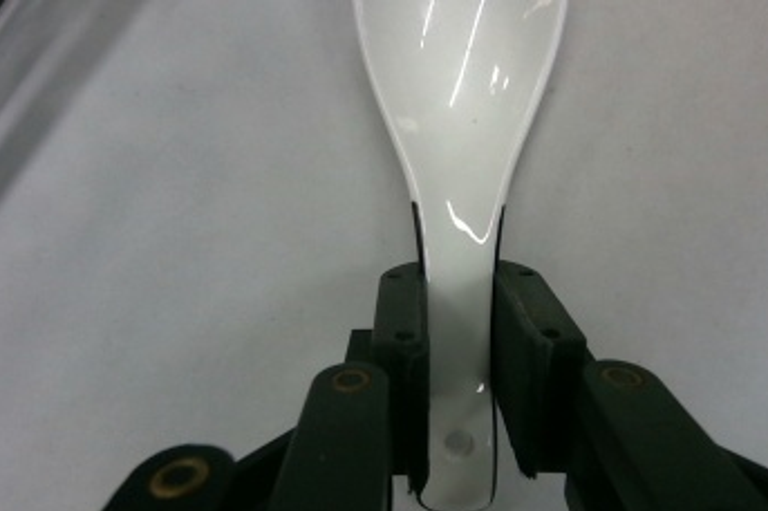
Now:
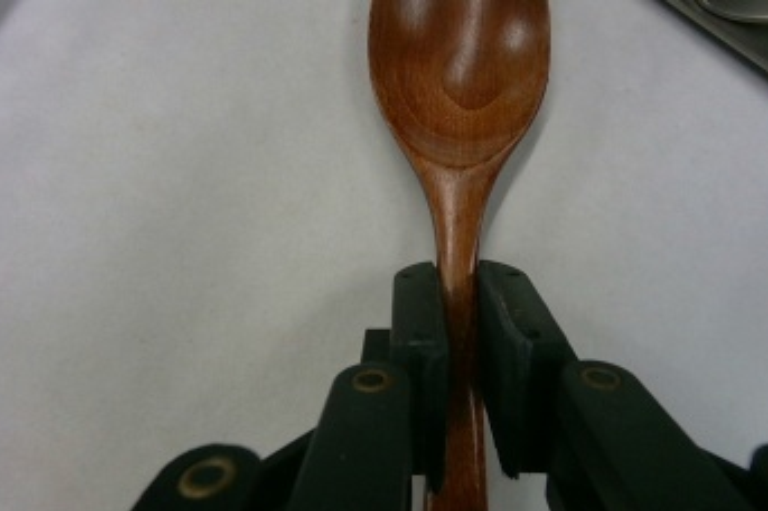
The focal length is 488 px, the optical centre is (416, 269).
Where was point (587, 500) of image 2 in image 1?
on the gripper
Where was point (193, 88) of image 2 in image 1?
out of view
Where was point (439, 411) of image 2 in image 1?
on the gripper
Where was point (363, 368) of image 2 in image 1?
on the gripper
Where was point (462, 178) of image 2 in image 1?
moved
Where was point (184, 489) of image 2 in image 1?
on the gripper
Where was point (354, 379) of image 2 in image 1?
on the gripper
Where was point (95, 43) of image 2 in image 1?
out of view
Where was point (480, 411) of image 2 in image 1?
on the gripper
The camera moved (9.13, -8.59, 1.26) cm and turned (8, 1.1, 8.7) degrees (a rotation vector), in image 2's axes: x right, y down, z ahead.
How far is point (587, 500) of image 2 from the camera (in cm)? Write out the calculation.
Match in image 1: it moves with the camera, so can't triangulate
Estimated depth ≈ 6.2 cm
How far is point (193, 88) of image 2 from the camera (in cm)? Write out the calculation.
Match in image 1: out of view, so can't triangulate
Estimated depth ≈ 12.0 cm
